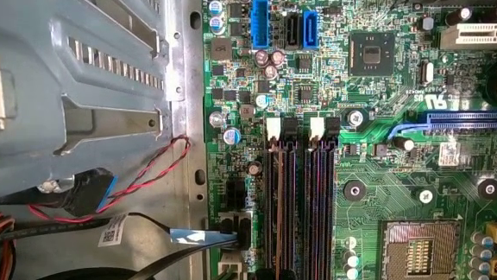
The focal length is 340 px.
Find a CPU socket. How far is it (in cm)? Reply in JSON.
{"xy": [419, 258], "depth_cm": 19.1}
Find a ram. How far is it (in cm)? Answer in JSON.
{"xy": [279, 198], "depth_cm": 17.5}
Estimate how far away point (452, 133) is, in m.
0.180
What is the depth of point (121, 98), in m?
0.113
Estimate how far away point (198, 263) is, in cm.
19.6
